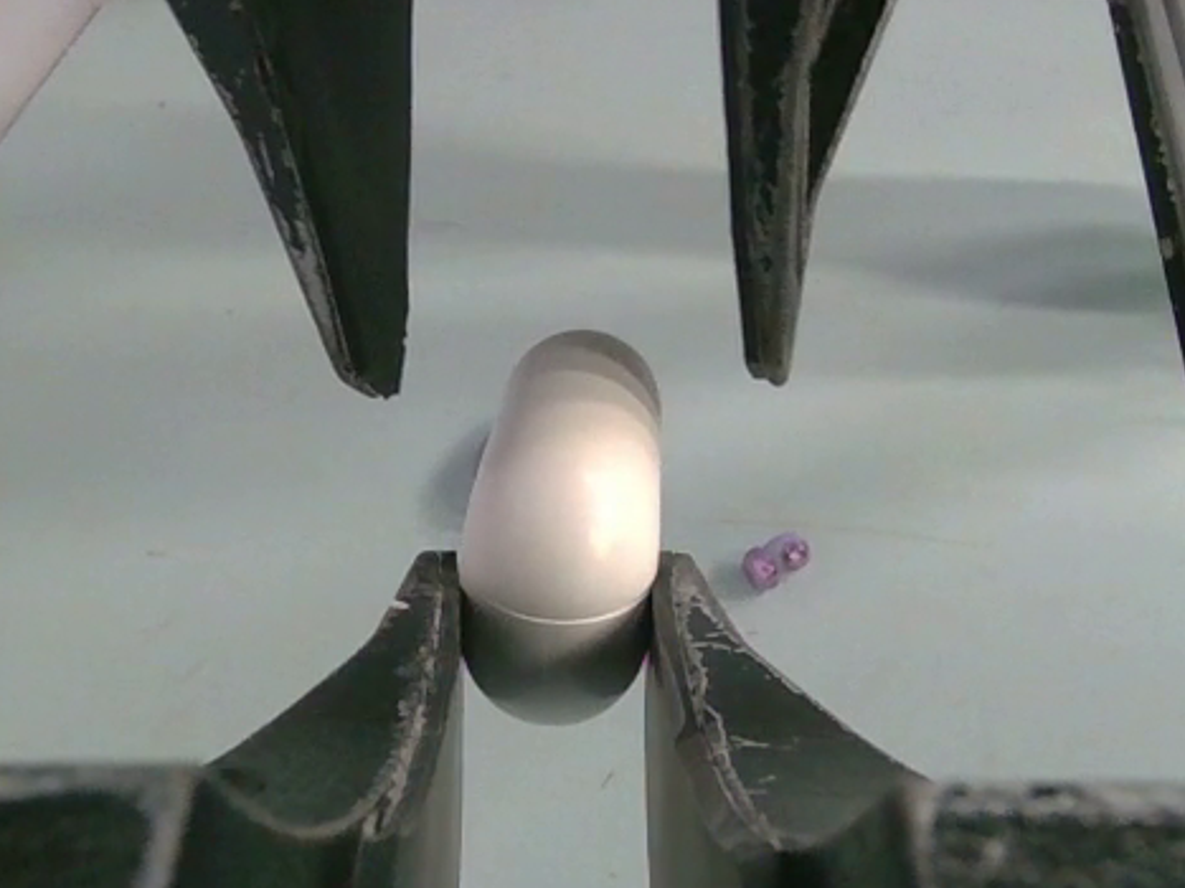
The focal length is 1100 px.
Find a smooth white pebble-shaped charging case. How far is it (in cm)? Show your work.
Location: (556, 554)
Opposite edges: (467, 510), (657, 542)
Apparent size = sqrt((657 - 467)**2 + (542 - 510)**2) = 193 px
True size ~ 2.3 cm
Depth = focal length * true size / apparent size = 1100 * 2.3 / 193 = 13.1 cm
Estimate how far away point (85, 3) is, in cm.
79.8
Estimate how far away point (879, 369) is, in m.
0.53
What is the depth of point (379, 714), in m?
0.09
